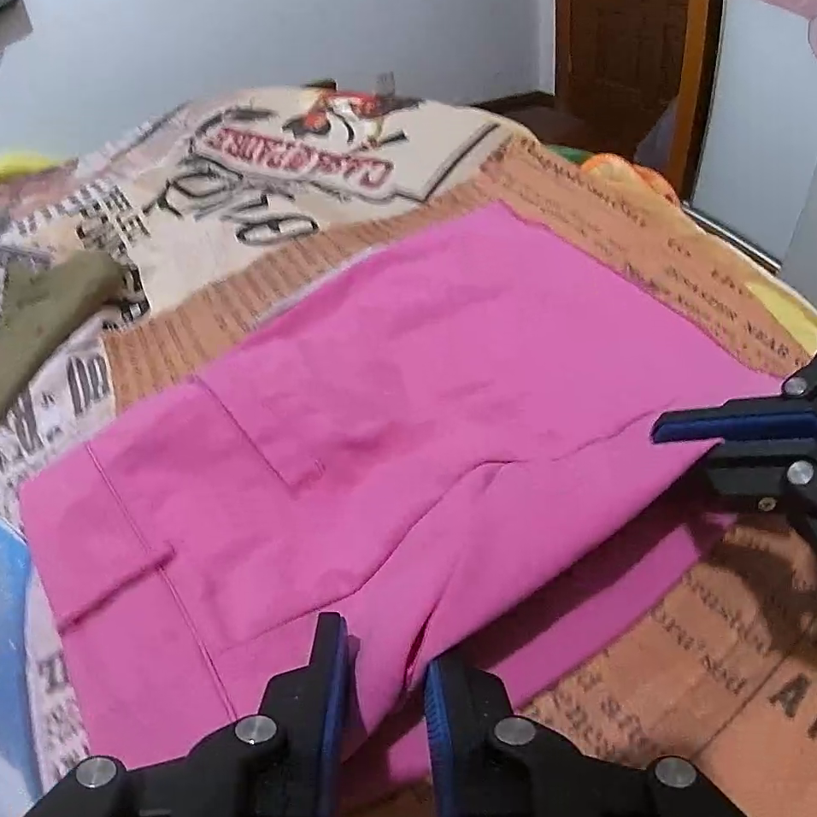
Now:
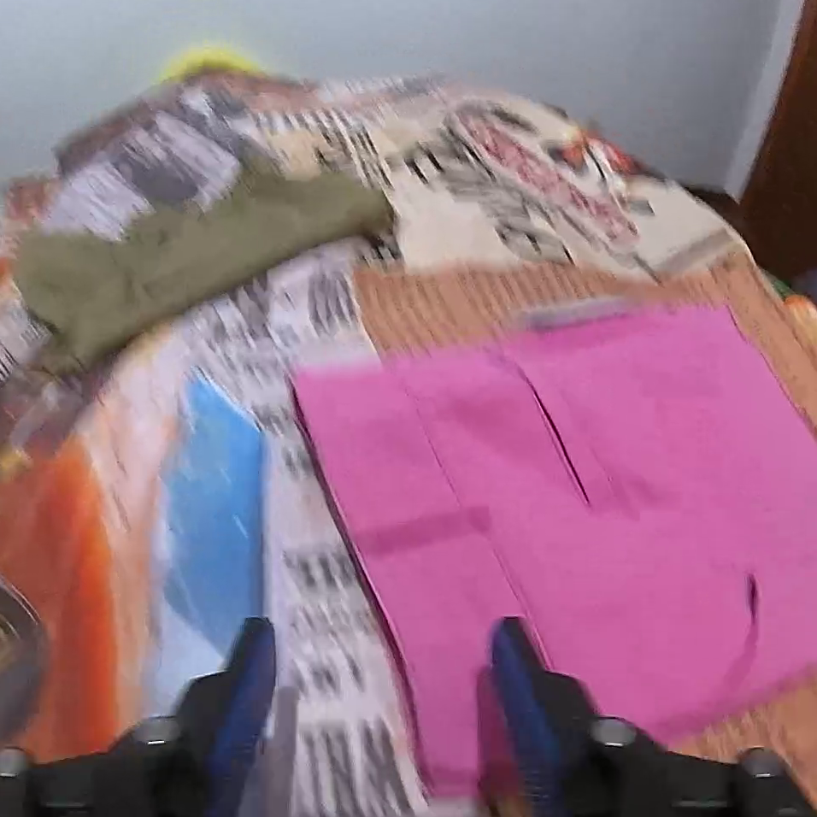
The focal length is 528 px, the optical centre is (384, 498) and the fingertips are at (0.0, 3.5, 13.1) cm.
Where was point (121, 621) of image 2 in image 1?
out of view
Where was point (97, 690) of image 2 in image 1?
out of view
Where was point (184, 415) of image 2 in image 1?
out of view
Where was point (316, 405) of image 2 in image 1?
[31, 509]
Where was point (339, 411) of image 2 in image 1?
[45, 508]
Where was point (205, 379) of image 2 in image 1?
out of view
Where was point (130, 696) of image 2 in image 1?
out of view
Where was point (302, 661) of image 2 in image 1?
[57, 760]
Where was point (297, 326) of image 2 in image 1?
[63, 422]
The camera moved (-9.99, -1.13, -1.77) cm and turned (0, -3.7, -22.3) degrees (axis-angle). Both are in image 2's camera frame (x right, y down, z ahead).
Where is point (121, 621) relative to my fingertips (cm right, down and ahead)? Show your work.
Match in image 1: out of view, so can't triangulate
Estimated depth: about 20.1 cm
Right of the camera: about -11.2 cm
Down from the camera: about 5.3 cm
Offset = (right, down, depth) - fingertips = (-11.2, 5.3, 20.1) - (0.0, 3.5, 13.1) = (-11.2, 1.8, 7.0) cm
Between the fingers? no
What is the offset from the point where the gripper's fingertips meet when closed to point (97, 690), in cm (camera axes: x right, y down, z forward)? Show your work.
Match in image 1: out of view, so can't triangulate
Estimated depth: about 19.3 cm
Right of the camera: about -12.4 cm
Down from the camera: about 8.3 cm
Offset = (right, down, depth) - fingertips = (-12.4, 8.3, 19.3) - (0.0, 3.5, 13.1) = (-12.4, 4.8, 6.2) cm
Between the fingers? no
